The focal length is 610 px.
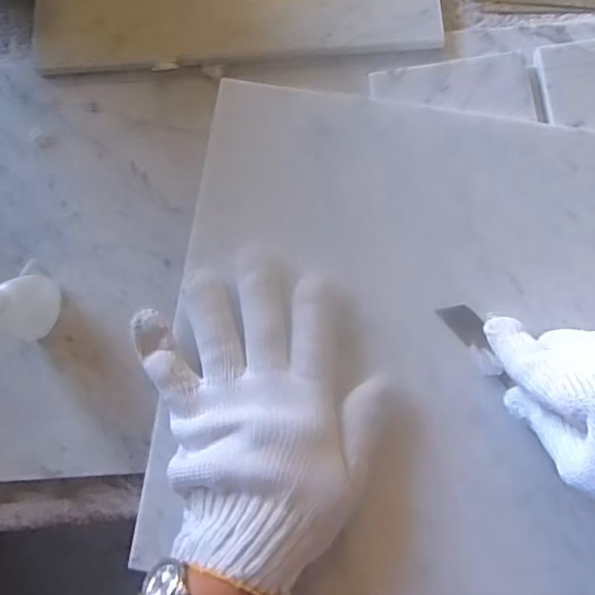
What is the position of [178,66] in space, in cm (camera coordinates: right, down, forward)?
(-8.7, -17.0, 43.7)

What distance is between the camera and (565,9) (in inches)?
17.67

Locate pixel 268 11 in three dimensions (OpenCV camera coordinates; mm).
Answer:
(-22, -212, 438)

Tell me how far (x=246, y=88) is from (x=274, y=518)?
0.831 feet

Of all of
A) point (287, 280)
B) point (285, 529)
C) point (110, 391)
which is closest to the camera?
point (285, 529)

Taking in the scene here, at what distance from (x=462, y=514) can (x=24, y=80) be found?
424 millimetres

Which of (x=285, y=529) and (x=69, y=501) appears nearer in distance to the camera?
(x=285, y=529)

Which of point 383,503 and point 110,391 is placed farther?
point 110,391

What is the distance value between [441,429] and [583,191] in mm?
169

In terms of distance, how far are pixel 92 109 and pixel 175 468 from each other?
0.27 meters

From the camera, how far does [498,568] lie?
1.163ft

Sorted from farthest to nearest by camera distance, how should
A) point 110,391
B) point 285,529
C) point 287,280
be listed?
point 110,391 → point 287,280 → point 285,529

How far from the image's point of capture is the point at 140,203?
437 mm

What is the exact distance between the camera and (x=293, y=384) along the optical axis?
340mm

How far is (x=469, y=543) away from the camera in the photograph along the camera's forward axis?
356mm

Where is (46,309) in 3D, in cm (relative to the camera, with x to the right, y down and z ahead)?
(-17.0, 0.7, 41.3)

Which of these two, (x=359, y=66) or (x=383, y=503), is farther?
(x=359, y=66)

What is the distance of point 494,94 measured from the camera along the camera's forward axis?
38.7 cm

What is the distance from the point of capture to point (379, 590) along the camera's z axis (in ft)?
1.16

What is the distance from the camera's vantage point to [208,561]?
0.32 m

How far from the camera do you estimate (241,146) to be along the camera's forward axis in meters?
0.37

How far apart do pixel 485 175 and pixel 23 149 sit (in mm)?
324

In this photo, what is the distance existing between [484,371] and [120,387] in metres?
0.24
